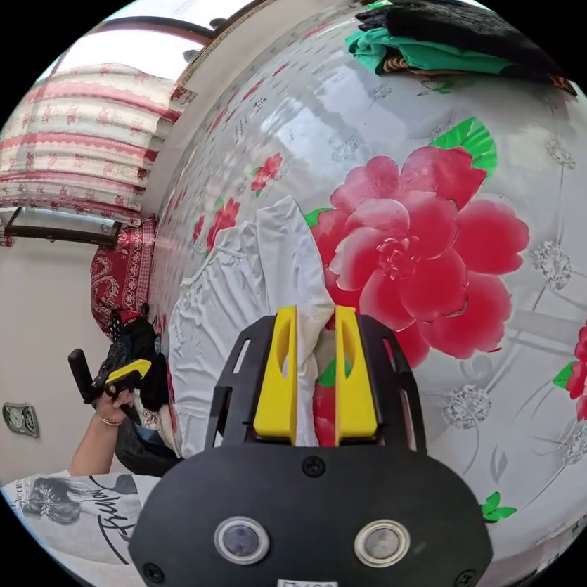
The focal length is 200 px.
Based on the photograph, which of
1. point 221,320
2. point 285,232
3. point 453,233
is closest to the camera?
point 453,233

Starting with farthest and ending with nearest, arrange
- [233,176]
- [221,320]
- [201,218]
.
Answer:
[201,218]
[233,176]
[221,320]

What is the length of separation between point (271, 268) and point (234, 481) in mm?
231

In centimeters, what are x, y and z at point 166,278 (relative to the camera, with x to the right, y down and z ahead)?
(-59.3, -8.2, 82.8)

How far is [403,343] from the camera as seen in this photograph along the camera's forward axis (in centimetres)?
12.9

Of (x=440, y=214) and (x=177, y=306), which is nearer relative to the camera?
(x=440, y=214)

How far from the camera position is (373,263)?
158 mm

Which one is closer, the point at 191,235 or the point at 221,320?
the point at 221,320

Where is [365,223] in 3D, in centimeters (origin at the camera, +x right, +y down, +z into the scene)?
(6.5, -6.6, 17.1)

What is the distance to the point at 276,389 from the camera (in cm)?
7.0

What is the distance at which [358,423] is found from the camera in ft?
0.178

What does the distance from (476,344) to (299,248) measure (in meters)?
0.191

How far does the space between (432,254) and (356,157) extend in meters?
0.144

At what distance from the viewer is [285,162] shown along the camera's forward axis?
0.284 metres

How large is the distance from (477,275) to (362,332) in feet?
0.319

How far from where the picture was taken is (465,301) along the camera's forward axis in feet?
0.336

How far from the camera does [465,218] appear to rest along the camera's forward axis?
4.24 inches

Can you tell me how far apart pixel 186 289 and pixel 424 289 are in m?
0.558

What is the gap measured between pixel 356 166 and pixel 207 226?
416mm

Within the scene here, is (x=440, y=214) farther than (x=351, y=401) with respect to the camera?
Yes

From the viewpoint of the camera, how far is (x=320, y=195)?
217 mm

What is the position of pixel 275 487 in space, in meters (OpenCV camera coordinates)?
(-0.006, 0.049, 0.035)

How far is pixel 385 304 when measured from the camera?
145 mm
